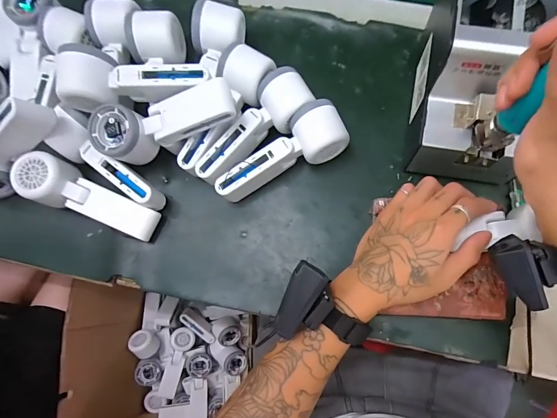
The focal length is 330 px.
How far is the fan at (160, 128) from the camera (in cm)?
37.8
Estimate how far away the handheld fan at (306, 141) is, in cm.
40.0
